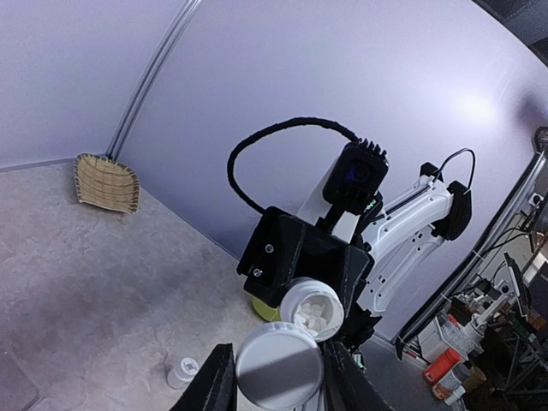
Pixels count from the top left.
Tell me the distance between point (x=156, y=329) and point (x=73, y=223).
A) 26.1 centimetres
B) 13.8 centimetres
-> A
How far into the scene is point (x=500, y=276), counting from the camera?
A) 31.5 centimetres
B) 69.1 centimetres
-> B
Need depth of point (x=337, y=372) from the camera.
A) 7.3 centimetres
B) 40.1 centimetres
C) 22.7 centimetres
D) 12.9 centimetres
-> A
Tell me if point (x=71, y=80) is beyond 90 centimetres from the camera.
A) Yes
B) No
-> B
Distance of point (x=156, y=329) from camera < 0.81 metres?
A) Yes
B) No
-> A
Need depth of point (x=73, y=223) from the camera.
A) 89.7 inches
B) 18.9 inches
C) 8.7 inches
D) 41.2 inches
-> B
